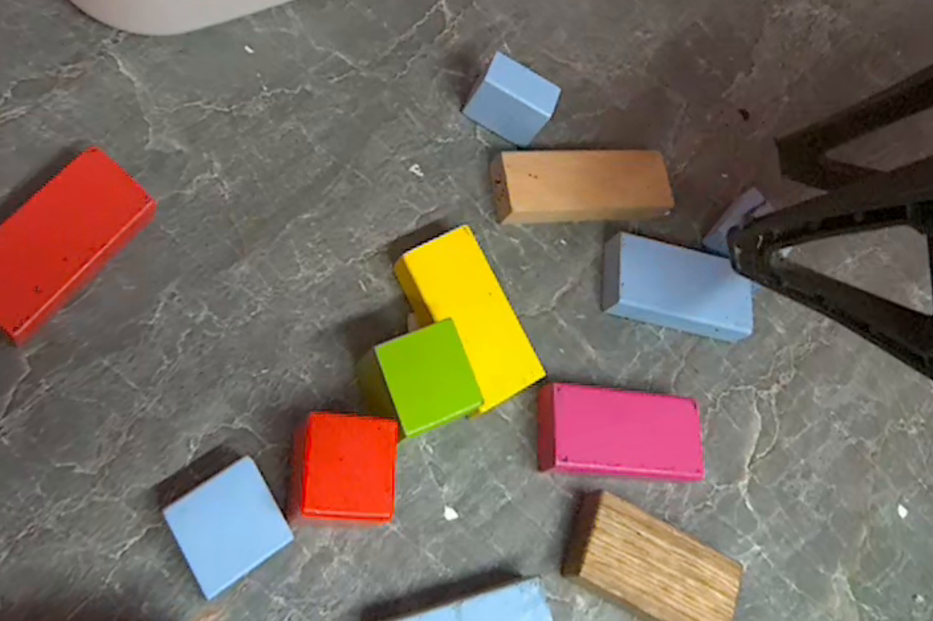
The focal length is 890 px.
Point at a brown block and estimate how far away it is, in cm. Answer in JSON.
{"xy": [650, 567], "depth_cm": 31.1}
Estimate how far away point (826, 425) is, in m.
0.37
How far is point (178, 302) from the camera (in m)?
0.31
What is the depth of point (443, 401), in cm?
29.4
